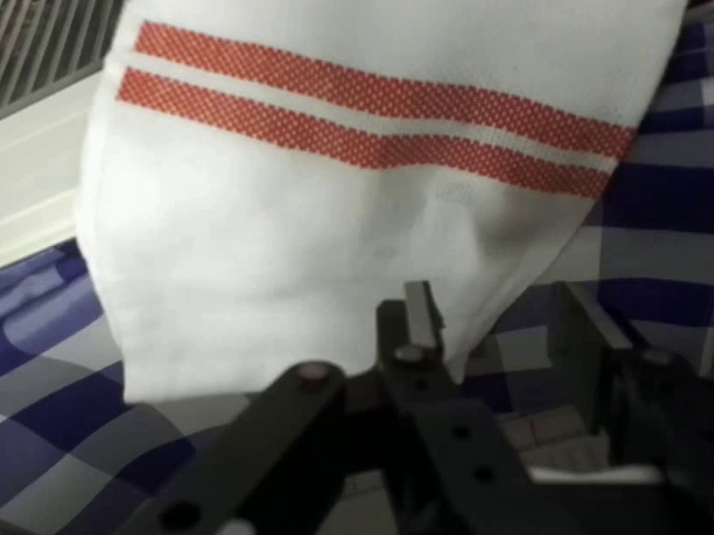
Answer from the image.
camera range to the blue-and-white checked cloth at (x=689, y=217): 19.8 cm.
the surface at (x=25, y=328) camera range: 23.9 cm.
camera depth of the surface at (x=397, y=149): 18.5 cm.
